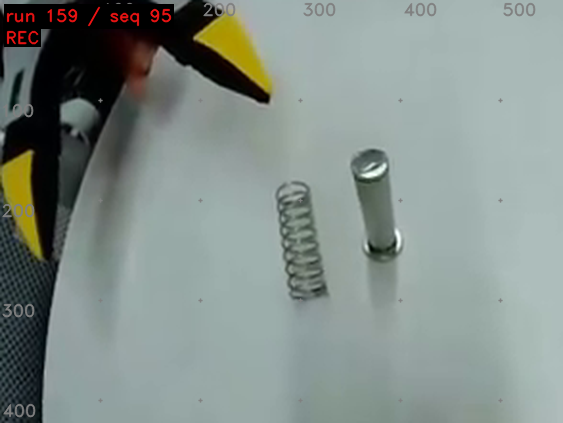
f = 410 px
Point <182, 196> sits 8.8 inches from the camera.
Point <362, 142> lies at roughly 8.1 inches from the camera.
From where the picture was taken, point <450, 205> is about 6.8 inches away.
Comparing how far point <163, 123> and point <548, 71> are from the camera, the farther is point <163, 123>.
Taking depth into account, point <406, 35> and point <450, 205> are 5.5 inches apart.
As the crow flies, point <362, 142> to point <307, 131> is 1.3 inches.
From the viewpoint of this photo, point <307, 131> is 8.7 inches away.
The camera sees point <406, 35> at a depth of 9.7 inches.
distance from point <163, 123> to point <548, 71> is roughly 9.7 inches
